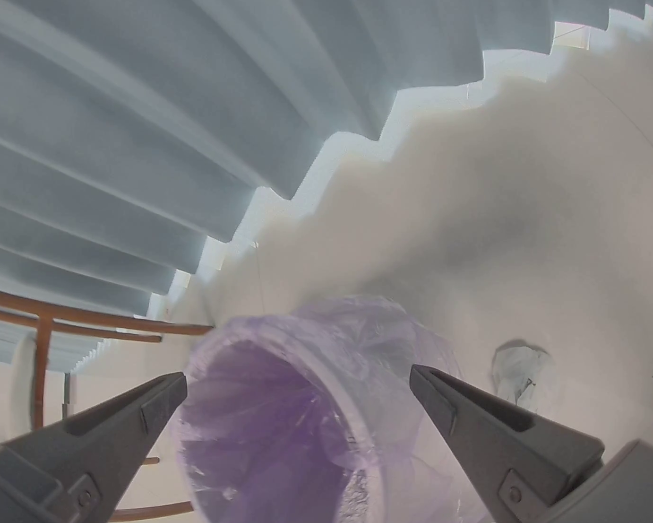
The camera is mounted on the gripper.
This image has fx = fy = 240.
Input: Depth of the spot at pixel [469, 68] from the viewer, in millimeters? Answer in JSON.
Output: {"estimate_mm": 322}
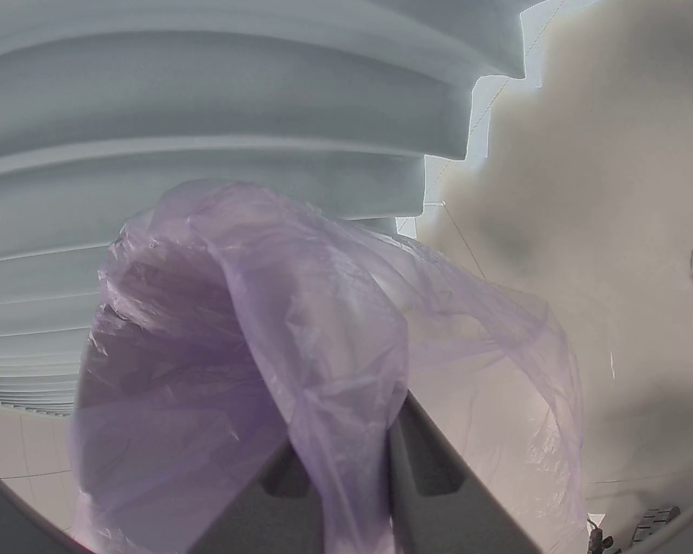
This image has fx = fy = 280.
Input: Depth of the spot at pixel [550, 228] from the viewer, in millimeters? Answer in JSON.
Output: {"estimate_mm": 427}
